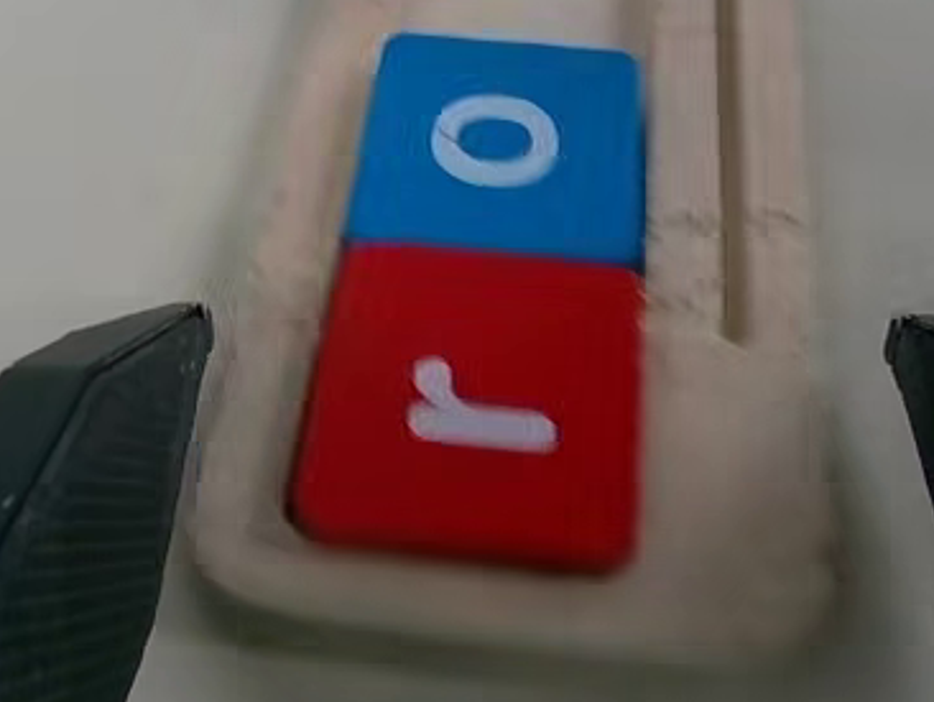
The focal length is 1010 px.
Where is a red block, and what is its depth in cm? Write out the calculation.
Location: (473, 407)
Endpoints: (311, 388), (636, 423)
Size in the image = √((636 - 311)² + (423 - 388)²) = 327 px
Real size ≈ 3.0 cm
Depth = focal length × real size / size in the image = 1010 × 3.0 / 327 = 9.3 cm
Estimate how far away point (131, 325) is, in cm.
8.6
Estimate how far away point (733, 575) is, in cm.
8.9
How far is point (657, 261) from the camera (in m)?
0.108
